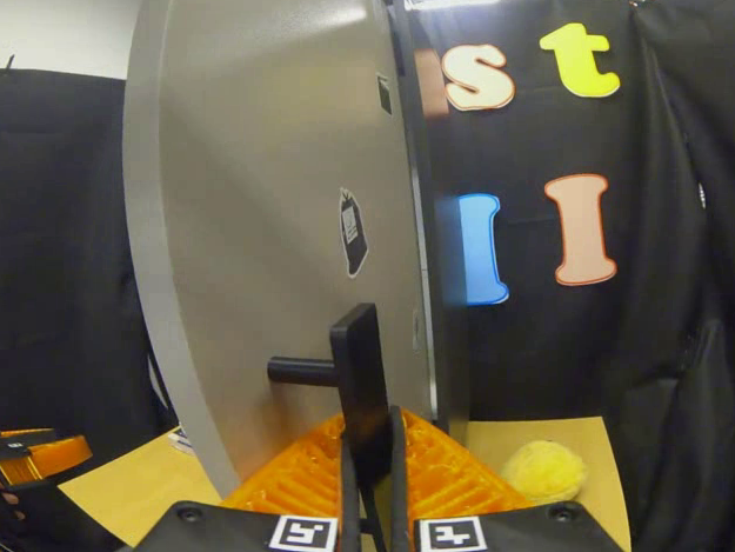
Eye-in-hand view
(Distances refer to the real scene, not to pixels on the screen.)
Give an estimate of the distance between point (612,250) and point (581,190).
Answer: 0.187 meters
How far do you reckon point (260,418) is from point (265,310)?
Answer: 0.043 meters
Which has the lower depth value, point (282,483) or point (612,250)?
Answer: Point (282,483)
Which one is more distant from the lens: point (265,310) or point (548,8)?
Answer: Point (548,8)
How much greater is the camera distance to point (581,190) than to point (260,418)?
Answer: 0.678 meters
